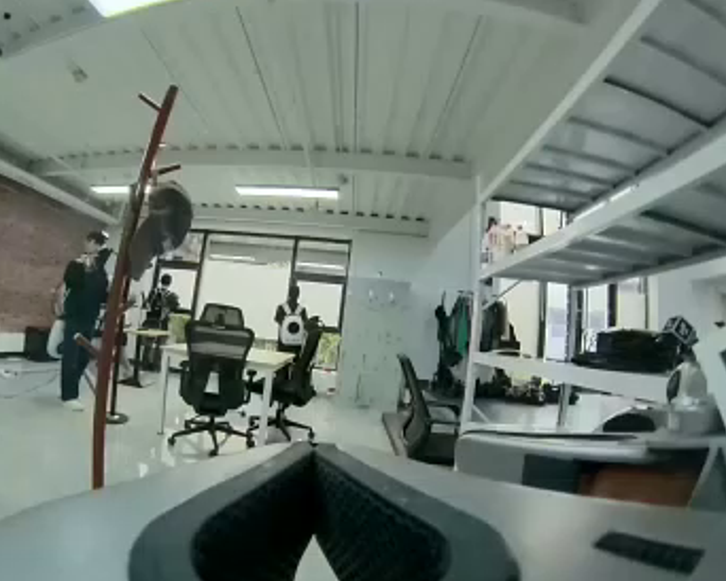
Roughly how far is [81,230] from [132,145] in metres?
2.18

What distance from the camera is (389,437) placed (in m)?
2.87

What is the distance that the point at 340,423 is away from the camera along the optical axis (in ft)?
10.46

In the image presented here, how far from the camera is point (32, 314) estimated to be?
300.4 centimetres

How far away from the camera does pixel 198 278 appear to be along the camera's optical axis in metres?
4.45

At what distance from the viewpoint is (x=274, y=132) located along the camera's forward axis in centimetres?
271.8

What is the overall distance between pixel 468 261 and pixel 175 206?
4.47 meters

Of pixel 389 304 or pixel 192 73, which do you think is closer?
pixel 192 73

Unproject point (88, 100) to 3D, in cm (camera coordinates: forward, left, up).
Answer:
(196.2, 237.6, 175.3)

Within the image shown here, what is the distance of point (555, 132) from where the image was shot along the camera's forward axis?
1031 millimetres

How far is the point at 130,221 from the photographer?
25.13 inches

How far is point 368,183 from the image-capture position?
143.52 inches

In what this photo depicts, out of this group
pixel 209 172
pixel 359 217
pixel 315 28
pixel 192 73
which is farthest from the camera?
pixel 359 217

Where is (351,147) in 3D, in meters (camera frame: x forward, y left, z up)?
(2.932, 0.083, 1.377)

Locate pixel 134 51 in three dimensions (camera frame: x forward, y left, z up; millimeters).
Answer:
(1574, 1522, 1717)

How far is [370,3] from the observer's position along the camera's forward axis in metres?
1.42

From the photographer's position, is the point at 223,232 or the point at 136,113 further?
the point at 223,232

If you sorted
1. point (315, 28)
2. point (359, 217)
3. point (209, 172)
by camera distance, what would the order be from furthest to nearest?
point (359, 217)
point (209, 172)
point (315, 28)

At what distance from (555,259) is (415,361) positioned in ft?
11.11

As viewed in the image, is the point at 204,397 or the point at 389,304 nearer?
the point at 204,397

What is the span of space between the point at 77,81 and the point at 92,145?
1289mm

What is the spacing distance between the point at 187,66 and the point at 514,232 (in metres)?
2.39

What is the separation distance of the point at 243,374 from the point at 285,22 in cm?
232.2
